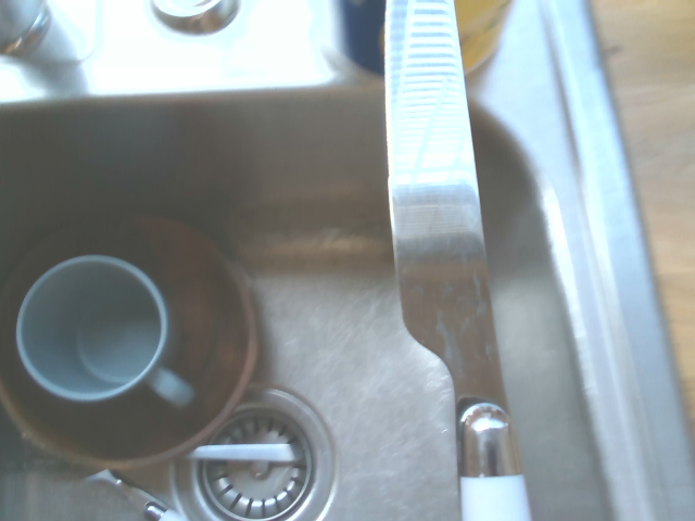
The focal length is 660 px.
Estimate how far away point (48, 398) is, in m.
0.459
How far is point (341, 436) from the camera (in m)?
0.491
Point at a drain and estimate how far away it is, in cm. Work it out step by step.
Pixel: (268, 491)
Opposite edges: (200, 465), (312, 465)
Size in pixels = 312 - 200 = 112 px
True size ≈ 8.2 cm
Depth = focal length · true size / size in pixels = 660 · 8.2 / 112 = 48.3 cm
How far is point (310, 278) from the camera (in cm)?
51.8
